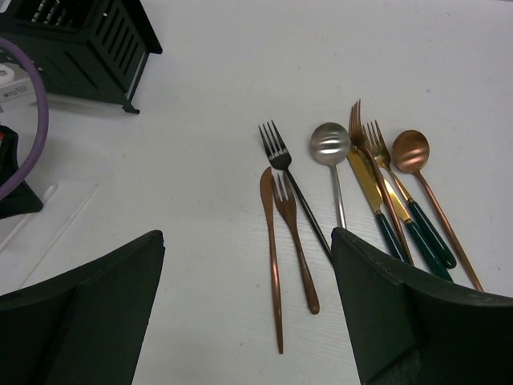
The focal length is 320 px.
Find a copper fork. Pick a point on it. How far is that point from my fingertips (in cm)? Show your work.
Where the fingertips would meet: at (246, 235), depth ≈ 14.9 cm
Copper fork: at (284, 196), depth ≈ 38.2 cm
Forward = object depth - fingertip depth = 38.2 - 14.9 = 23.3 cm
Right of the fingertips ≈ 3.6 cm
Down from the fingertips ≈ -1.7 cm
Total distance = √(forward² + right² + down²) = √(23.3² + 3.6² + (-1.7)²) = 23.6 cm
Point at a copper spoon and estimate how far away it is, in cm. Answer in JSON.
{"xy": [410, 147], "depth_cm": 37.2}
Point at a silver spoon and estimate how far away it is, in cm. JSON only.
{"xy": [330, 142], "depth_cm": 37.8}
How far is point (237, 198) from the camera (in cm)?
38.7
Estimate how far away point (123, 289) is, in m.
0.104
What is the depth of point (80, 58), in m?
0.328
